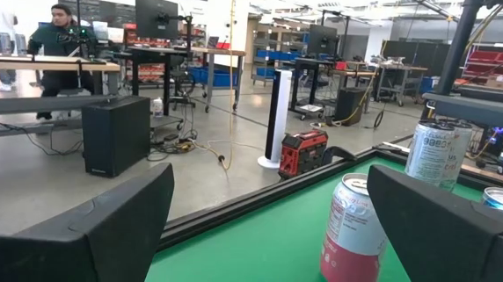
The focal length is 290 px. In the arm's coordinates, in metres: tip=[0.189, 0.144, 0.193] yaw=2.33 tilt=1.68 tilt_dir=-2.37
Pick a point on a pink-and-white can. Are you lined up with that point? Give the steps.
Pink-and-white can: pixel (354, 228)
Spot straight below the gripper: below the picture
Gap right in the picture ≈ 0.109 m
Gap up in the picture ≈ 0.149 m
Picture right, in the arm's axes = (cos(yaw), sin(yaw)) = (cos(2.33), sin(2.33)) = (-0.688, 0.725)
Picture up, in the arm's axes = (-sin(yaw), cos(yaw)) = (-0.725, -0.688)
Move = gap right · picture right + gap up · picture up = 0.109 · (-0.688, 0.725) + 0.149 · (-0.725, -0.688) = (-0.183, -0.023) m
Goal = tip + move = (0.189, 0.144) + (-0.183, -0.023) = (0.006, 0.121) m
Length of the move = √((-0.183)² + (-0.023)²) = 0.184 m
Lined up (within 0.02 m)? 0.184 ≥ 0.02, so no
